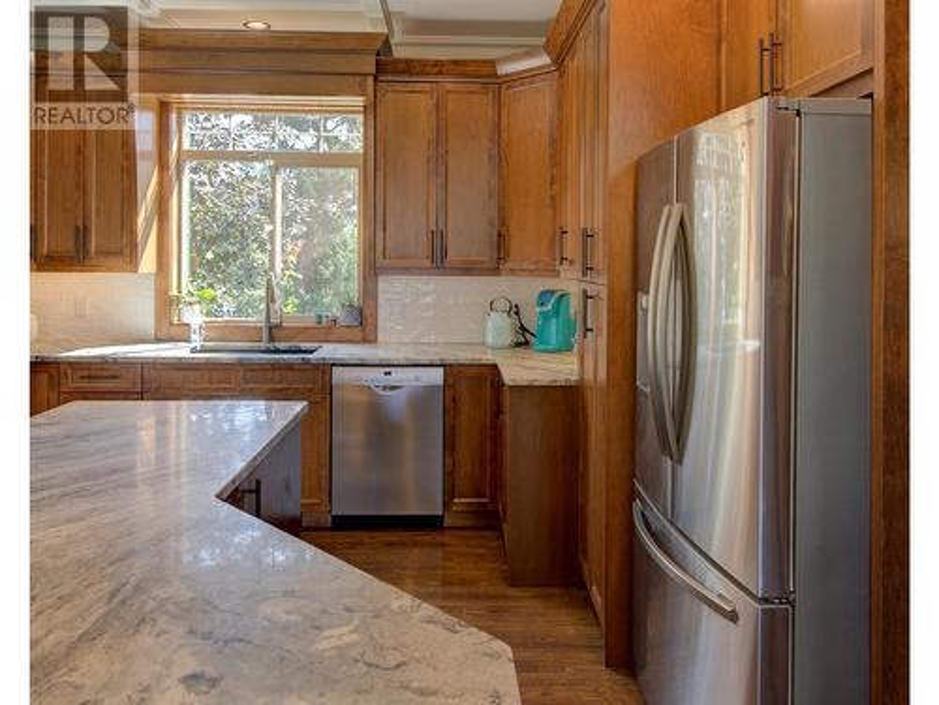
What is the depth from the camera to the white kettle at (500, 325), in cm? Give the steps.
Edge pixels: (501, 296), (499, 348)
Physical span across the view ≈ 30.0 cm
Apparent span = sqrt((501 - 499)^2 + (348 - 296)^2) = 52 px
Focal length ≈ 860 px
Depth = focal length * physical span / apparent span = 860 * 30.0 / 52 = 496.2 cm
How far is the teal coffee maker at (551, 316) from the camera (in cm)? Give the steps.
Edge pixels: (558, 289), (552, 352)
Physical span across the view ≈ 35.0 cm
Apparent span = sqrt((558 - 552)^2 + (352 - 289)^2) = 63 px
Depth = focal length * physical span / apparent span = 860 * 35.0 / 63 = 477.8 cm
